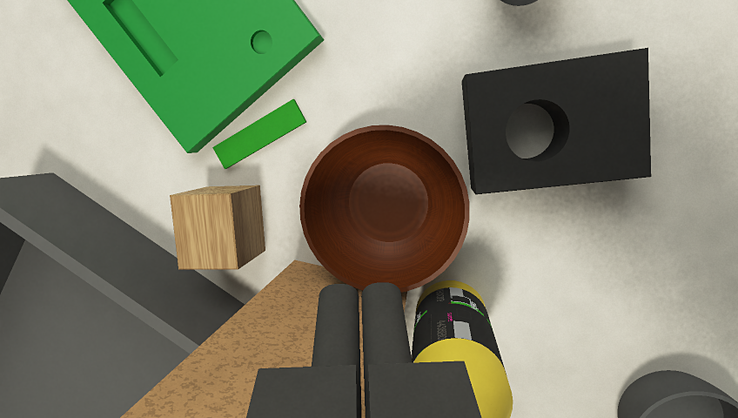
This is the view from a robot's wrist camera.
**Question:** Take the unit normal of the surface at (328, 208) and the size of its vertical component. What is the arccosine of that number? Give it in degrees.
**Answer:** about 53°

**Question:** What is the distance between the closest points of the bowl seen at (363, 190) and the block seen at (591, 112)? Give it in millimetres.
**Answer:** about 6 millimetres

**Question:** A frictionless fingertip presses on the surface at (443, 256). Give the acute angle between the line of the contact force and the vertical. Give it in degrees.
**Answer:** about 73°

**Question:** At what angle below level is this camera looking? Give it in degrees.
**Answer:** about 77°

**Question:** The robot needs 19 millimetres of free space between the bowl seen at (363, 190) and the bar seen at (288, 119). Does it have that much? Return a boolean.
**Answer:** true

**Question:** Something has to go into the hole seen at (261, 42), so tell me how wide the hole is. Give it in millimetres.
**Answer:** about 15 millimetres

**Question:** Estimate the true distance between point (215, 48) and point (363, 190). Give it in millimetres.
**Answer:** about 139 millimetres

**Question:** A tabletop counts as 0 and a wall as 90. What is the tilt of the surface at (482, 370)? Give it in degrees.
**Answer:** about 68°

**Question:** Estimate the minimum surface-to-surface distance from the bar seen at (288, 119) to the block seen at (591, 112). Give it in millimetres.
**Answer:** about 109 millimetres

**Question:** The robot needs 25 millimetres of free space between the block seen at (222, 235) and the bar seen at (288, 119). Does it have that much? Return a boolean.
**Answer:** false

